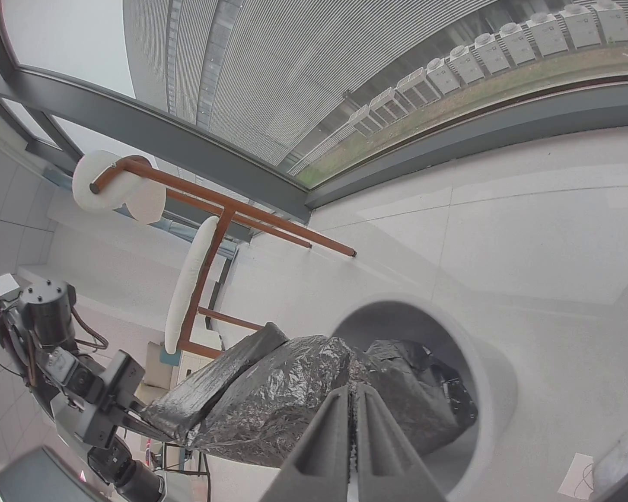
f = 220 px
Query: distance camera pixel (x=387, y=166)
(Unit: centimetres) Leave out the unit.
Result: 63.1
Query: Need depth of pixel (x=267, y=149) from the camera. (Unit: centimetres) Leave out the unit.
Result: 89.4
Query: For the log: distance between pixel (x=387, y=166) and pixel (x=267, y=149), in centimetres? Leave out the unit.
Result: 51.3
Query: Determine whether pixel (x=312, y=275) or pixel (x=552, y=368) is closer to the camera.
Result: pixel (x=552, y=368)
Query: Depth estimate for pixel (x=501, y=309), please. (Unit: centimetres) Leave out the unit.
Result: 27.5
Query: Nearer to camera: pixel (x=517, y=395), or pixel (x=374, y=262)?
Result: pixel (x=517, y=395)
